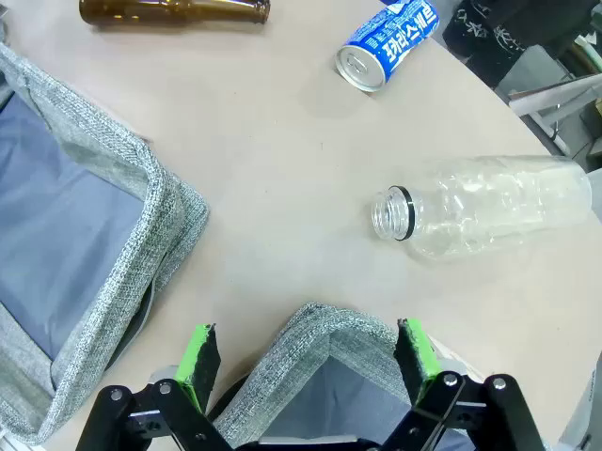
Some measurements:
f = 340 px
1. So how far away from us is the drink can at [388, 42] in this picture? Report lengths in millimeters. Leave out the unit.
262
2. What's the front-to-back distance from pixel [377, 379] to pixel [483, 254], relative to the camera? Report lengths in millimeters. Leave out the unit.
42
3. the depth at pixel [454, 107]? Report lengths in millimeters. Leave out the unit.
316
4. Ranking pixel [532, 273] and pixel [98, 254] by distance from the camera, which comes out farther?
pixel [532, 273]
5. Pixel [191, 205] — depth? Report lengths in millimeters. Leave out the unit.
255
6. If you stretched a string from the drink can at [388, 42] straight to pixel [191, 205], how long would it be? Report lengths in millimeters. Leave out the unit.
220
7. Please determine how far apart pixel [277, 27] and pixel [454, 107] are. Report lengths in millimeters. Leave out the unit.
202
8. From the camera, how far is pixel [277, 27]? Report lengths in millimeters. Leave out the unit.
300
